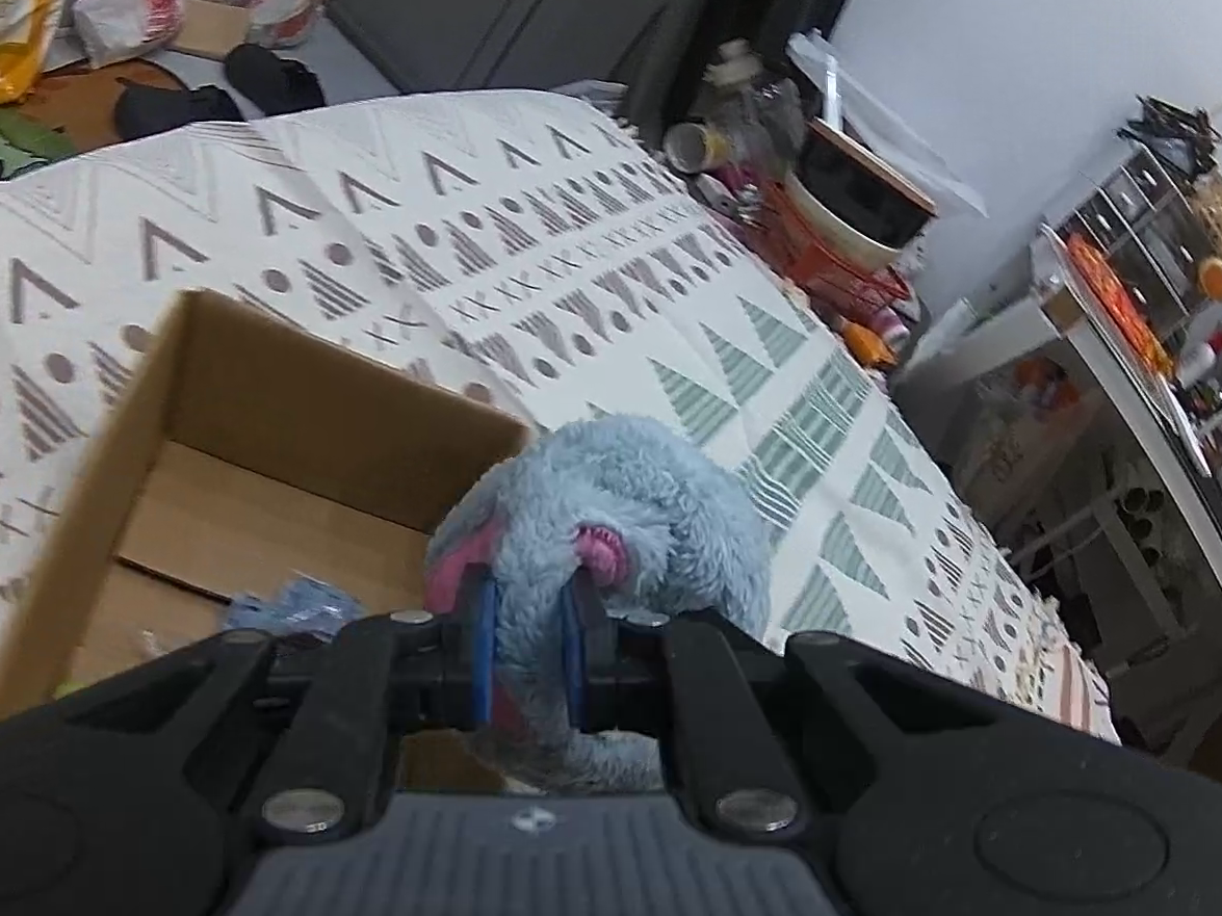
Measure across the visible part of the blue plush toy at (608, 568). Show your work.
Real size ≈ 7.5 cm
Endpoints: (483, 759), (692, 443)
Size in pixels = sqrt((692 - 483)^2 + (759 - 443)^2) = 379 px
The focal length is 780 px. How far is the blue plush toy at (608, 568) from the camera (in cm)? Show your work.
Distance = focal length * real size / size in pixels = 780 * 7.5 / 379 = 15.4 cm
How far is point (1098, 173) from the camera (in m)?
0.78
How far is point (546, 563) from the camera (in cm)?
13.5
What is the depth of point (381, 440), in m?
0.33
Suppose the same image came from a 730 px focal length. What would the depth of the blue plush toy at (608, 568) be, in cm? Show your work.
Distance = focal length * real size / size in pixels = 730 * 7.5 / 379 = 14.4 cm
